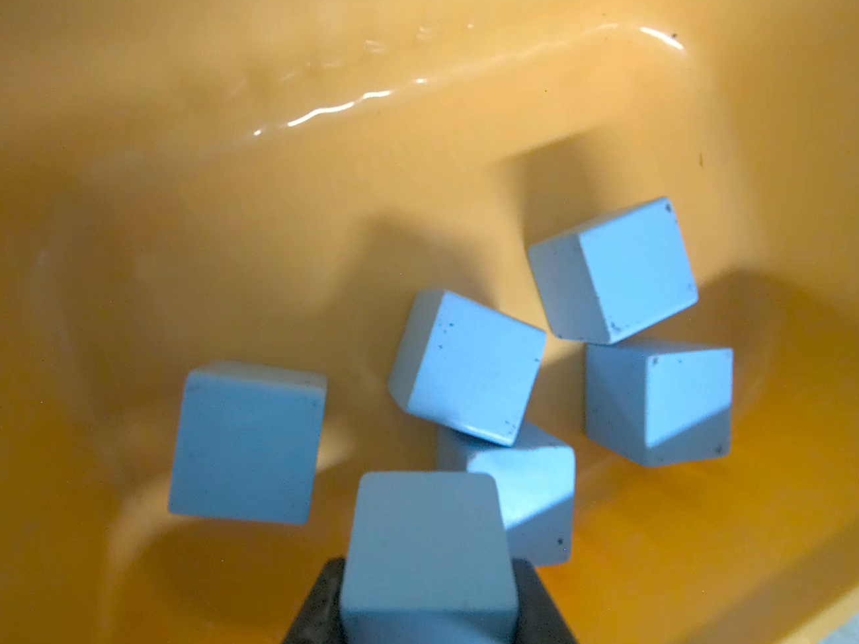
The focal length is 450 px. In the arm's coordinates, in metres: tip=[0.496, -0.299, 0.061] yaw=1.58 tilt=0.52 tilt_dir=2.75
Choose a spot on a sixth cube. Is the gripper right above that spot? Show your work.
Sixth cube: at (422, 522)
Where the gripper would land: (424, 574)
Error right in the picture ≈ -0.004 m
Error up in the picture ≈ 0.017 m
Picture right, in the arm's axes = (cos(yaw), sin(yaw)) = (cos(1.58), sin(1.58)) = (-0.009, 1.000)
Picture up, in the arm's axes = (-sin(yaw), cos(yaw)) = (-1.000, -0.009)
Move = error right × picture right + error up × picture up = -0.004 × (-0.009, 1.000) + 0.017 × (-1.000, -0.009) = (-0.017, -0.004) m
Goal = tip + move = (0.496, -0.299) + (-0.017, -0.004) = (0.479, -0.303) m
Distance to move = √((-0.017)² + (-0.004)²) = 0.017 m
Lined up (within 0.02 m)? 0.017 < 0.02, so yes
